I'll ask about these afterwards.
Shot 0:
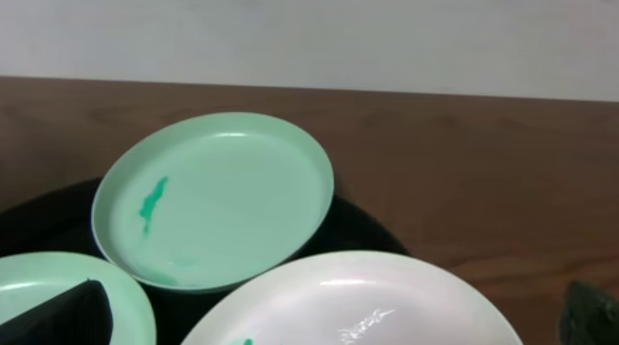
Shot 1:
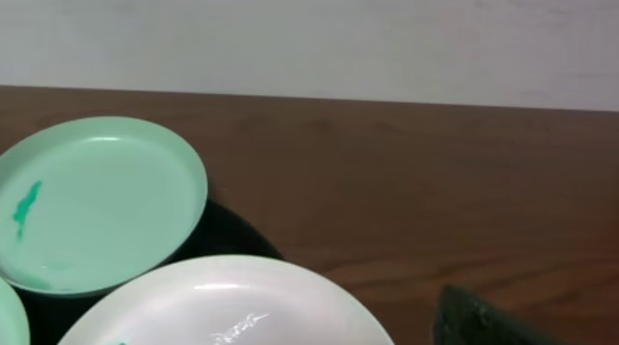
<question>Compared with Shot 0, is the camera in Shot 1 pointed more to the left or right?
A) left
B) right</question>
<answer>B</answer>
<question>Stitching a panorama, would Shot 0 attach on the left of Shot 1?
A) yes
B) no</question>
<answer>A</answer>
